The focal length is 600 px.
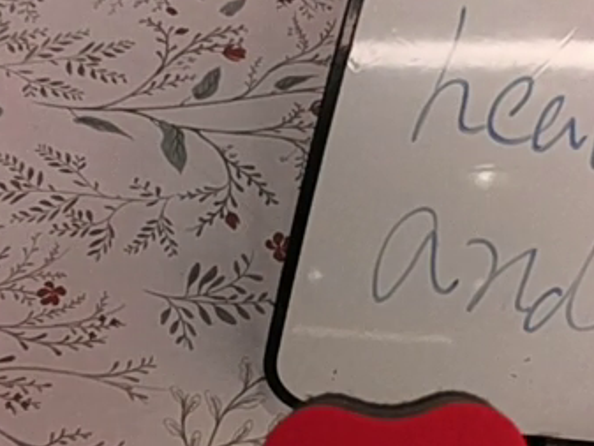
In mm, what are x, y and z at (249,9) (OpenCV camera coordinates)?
(-38, -156, 424)

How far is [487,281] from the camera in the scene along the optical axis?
25.1cm

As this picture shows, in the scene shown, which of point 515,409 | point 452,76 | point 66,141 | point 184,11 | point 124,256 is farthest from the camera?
point 184,11

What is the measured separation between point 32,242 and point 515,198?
0.816ft

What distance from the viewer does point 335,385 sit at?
0.266 metres

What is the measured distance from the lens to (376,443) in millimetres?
80

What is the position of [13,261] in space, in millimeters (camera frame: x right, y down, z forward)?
(-155, 20, 304)

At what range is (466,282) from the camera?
0.824 ft

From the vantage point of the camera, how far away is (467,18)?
22.3cm

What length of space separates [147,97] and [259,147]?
0.265ft

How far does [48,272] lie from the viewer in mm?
304

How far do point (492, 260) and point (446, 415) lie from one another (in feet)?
0.593

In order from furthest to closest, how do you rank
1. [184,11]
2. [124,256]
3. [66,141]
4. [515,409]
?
[184,11] → [66,141] → [124,256] → [515,409]

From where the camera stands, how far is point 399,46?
0.747 ft

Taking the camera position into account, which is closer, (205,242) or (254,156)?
(205,242)

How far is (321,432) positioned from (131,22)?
1.259ft

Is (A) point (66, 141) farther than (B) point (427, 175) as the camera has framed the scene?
Yes

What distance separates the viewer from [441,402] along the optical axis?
3.17 inches

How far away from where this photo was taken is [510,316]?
0.254 m

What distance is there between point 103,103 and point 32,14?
10.8 centimetres

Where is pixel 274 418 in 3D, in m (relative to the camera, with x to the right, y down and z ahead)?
(-0.013, 0.095, 0.284)

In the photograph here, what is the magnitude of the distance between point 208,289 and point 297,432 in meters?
0.235

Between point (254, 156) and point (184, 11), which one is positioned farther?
point (184, 11)
